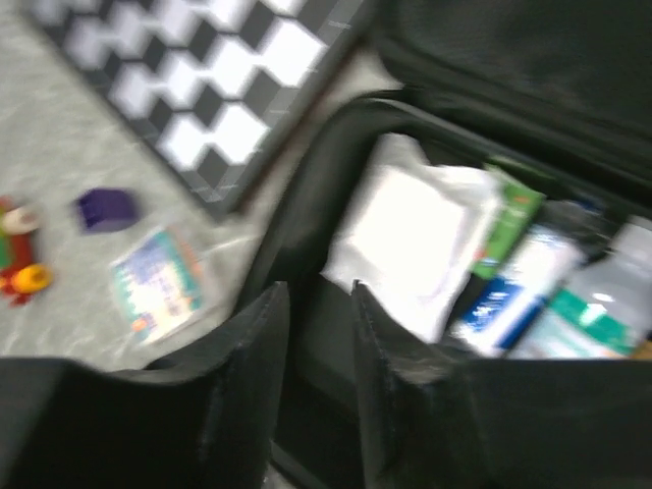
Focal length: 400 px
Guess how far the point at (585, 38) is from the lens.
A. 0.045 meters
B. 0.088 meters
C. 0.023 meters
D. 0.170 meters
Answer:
D
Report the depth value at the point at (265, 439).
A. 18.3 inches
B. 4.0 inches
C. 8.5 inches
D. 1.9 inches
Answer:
B
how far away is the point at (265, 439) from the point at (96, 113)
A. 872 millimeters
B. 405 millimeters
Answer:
B
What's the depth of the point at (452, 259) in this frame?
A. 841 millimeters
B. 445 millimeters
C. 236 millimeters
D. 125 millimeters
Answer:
C
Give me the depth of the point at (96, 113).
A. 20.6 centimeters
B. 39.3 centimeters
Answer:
B
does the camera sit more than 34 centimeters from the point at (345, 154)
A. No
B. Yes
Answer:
A
